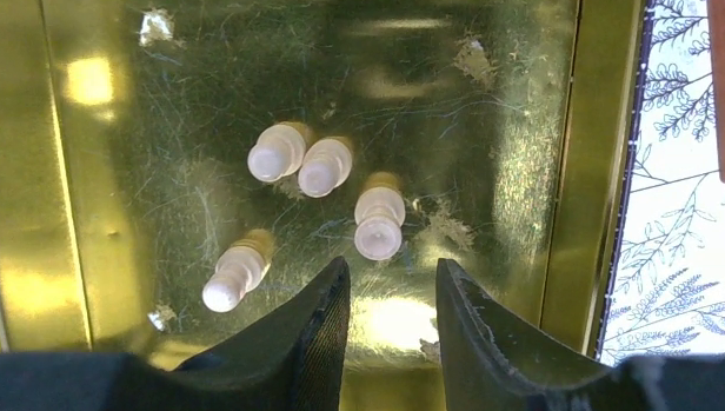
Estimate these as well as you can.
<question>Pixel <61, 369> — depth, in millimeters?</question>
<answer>approx. 34 millimeters</answer>
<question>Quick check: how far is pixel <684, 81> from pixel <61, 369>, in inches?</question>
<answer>approx. 7.4 inches</answer>
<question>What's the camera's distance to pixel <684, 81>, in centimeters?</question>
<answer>approx. 16.3 centimeters</answer>
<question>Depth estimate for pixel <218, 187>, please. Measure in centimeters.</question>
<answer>approx. 18.0 centimeters</answer>
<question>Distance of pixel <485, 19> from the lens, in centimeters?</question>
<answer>approx. 15.8 centimeters</answer>
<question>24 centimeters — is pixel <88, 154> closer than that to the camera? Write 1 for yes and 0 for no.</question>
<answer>1</answer>
